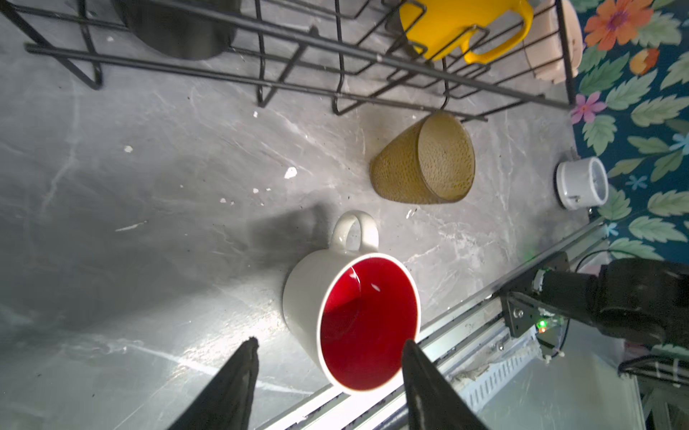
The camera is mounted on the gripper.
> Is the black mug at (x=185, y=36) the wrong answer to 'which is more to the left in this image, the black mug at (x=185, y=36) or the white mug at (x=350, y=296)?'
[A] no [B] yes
[A]
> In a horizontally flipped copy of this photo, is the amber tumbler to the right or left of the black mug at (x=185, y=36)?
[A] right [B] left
[B]
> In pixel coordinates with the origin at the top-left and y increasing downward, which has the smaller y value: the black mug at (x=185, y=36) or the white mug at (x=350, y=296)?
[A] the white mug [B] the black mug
[B]
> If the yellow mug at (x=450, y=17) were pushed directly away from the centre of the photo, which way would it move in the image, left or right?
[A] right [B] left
[A]
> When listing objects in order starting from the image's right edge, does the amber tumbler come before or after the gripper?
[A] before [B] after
[A]
